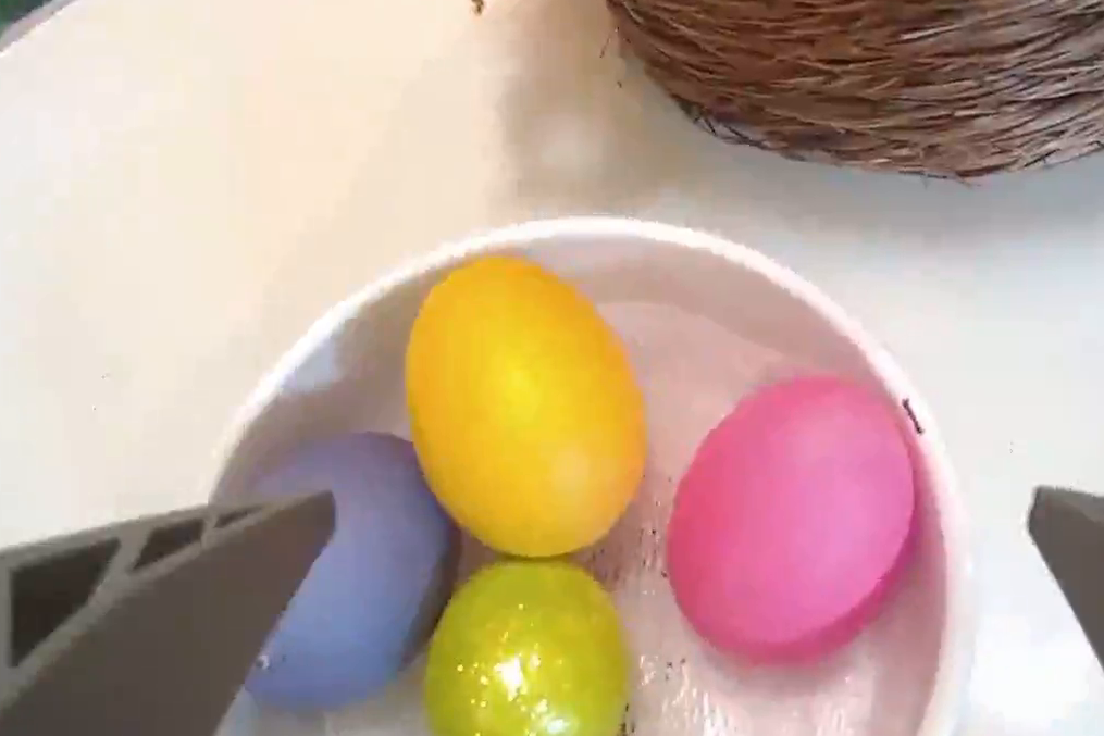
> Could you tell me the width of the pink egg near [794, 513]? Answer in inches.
Approximately 1.6 inches.
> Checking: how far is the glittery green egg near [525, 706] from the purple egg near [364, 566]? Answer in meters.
Approximately 0.035 meters.
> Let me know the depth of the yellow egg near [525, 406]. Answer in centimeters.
Approximately 17.5 centimeters.
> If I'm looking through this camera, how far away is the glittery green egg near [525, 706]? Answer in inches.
Approximately 6.3 inches.
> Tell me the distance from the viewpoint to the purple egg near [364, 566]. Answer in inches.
Approximately 6.7 inches.
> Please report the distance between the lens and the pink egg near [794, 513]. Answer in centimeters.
Approximately 17.3 centimeters.
